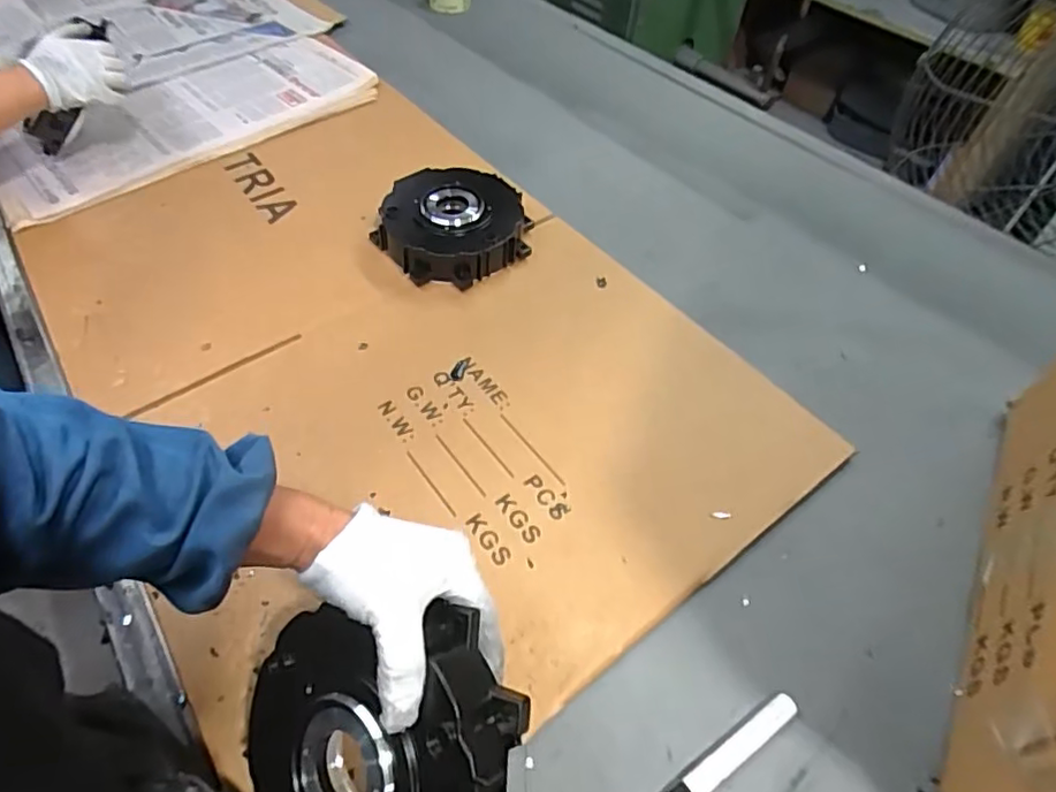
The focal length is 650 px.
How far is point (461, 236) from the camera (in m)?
0.763
